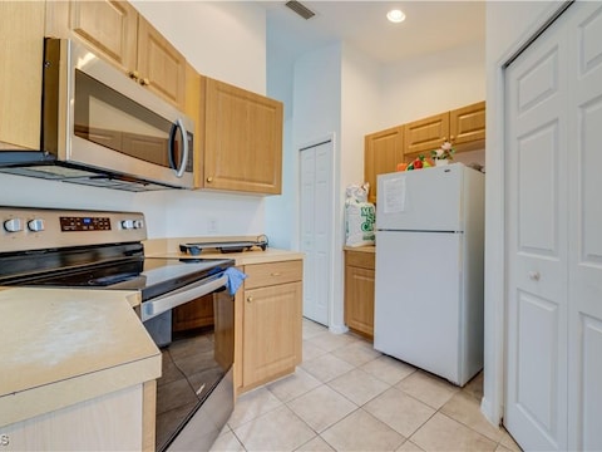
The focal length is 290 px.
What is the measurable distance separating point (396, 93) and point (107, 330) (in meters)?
3.31

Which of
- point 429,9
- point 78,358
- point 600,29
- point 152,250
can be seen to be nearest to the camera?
point 78,358

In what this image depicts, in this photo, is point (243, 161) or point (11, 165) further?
point (243, 161)

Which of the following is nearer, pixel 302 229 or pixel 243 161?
pixel 243 161

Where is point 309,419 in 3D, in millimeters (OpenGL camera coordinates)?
(58, -1055, -1576)

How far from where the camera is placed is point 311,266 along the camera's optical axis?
3.15 m

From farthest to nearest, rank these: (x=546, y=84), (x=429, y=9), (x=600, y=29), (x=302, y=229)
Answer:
(x=302, y=229), (x=429, y=9), (x=546, y=84), (x=600, y=29)

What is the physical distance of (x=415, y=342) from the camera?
6.58ft

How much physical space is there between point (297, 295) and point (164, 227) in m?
0.96

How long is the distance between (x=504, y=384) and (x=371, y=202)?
1.88 meters

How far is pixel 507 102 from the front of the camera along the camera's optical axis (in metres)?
1.39

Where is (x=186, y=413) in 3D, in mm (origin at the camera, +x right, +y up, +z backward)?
(-409, -691, -1125)

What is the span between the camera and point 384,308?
224 centimetres

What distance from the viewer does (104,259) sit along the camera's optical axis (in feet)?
4.94

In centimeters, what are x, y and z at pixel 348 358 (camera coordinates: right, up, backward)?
(39, -106, -227)

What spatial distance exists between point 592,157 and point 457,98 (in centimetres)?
208

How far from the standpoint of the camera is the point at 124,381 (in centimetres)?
50

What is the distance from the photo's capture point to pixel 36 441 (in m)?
0.45

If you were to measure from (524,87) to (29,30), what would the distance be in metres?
1.94

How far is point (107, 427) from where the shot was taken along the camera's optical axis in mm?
503

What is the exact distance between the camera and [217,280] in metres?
1.36

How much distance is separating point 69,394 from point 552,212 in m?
1.52

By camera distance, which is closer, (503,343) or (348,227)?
(503,343)
